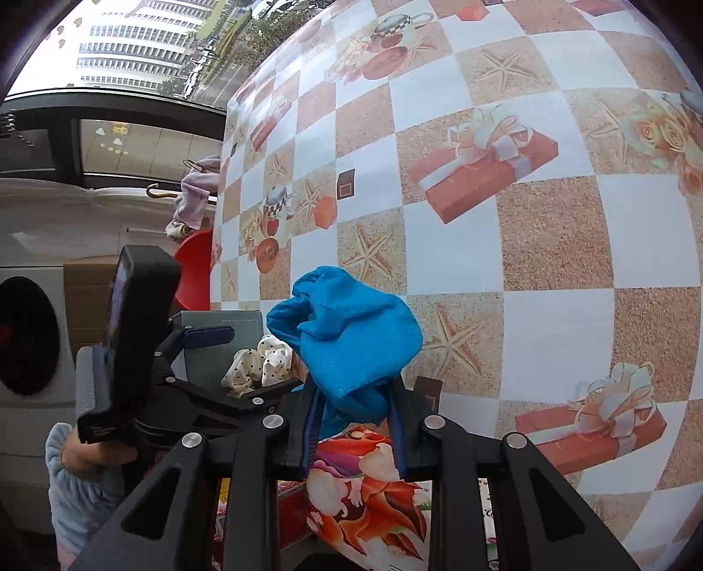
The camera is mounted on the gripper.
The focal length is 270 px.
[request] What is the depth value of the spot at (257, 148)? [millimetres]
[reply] Roughly 328 millimetres.
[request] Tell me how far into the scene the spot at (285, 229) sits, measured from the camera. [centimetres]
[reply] I'd estimate 27.5 centimetres.
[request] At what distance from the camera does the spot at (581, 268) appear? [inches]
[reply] I'd say 4.1 inches.
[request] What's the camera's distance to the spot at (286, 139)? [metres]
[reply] Roughly 0.280 metres from the viewpoint.
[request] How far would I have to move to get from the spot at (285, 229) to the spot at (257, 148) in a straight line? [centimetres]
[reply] approx 16.8 centimetres
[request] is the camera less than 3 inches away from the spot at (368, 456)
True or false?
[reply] False
